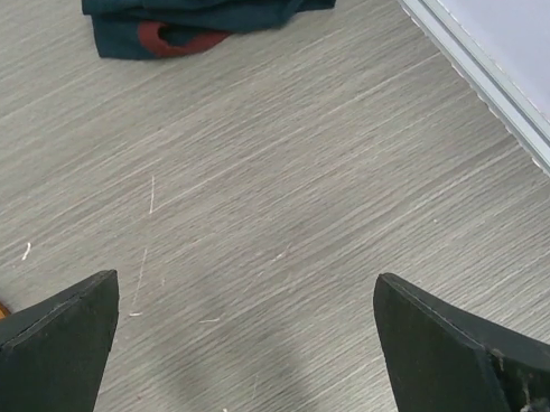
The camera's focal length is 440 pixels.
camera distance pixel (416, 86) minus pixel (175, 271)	4.6 cm
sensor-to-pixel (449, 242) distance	28.3 cm
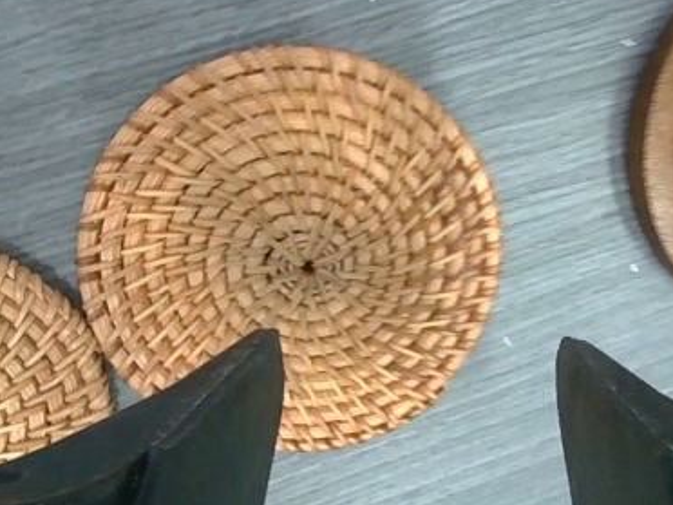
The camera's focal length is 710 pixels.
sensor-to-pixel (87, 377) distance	18.7 cm
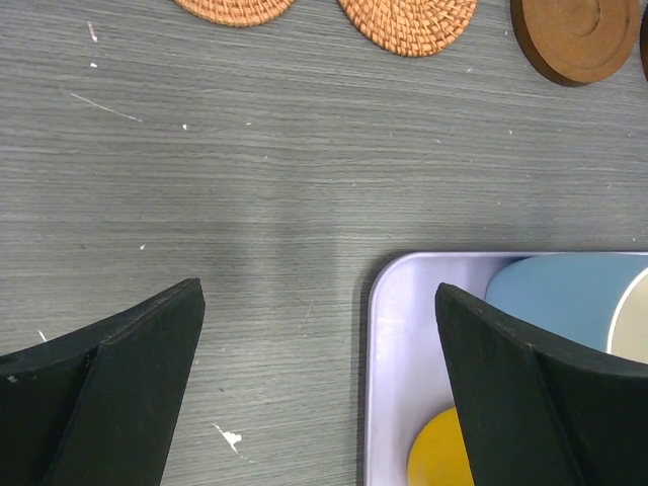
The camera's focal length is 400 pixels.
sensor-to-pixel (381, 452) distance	26.5 cm
